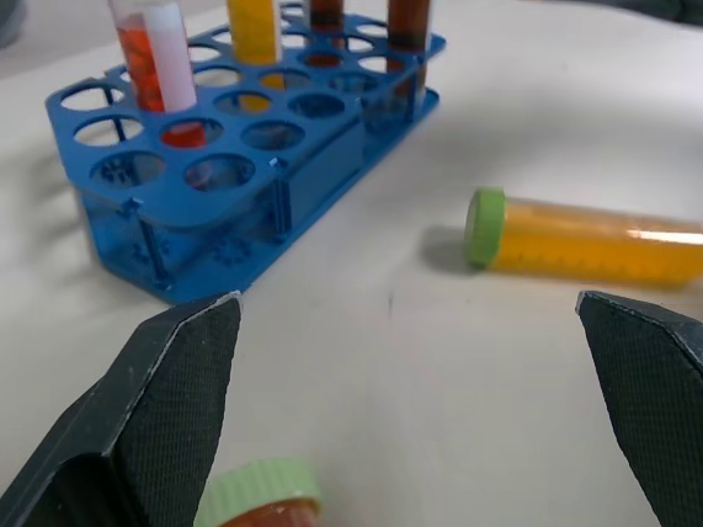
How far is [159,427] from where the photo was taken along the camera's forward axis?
66 mm

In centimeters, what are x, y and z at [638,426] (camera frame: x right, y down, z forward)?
(4.8, 2.7, 7.8)

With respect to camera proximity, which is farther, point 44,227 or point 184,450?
point 44,227

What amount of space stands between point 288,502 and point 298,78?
0.222 m

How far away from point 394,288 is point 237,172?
84 millimetres

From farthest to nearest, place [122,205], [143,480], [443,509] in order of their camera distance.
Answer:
[122,205]
[443,509]
[143,480]

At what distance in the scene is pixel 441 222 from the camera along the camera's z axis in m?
0.248

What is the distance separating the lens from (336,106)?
9.80 inches

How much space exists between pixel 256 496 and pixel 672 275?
0.193 m

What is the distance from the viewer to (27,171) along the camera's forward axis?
0.276 meters

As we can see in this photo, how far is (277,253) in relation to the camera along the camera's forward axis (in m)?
0.224

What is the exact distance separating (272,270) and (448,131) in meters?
0.169

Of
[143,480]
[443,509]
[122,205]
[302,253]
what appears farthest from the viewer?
[302,253]

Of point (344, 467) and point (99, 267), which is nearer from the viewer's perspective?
point (344, 467)

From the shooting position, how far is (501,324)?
7.73 inches

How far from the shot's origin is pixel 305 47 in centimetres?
29.9

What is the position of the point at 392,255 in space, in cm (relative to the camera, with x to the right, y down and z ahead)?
(1.9, -0.4, 22.8)

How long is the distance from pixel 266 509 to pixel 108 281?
13.6 centimetres

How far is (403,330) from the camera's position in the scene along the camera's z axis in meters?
0.194

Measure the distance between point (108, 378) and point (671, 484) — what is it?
8.1cm

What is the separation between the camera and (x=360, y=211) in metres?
0.255

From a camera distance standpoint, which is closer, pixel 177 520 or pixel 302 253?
pixel 177 520

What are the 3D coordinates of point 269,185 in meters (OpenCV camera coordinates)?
(-0.035, -0.034, 0.211)
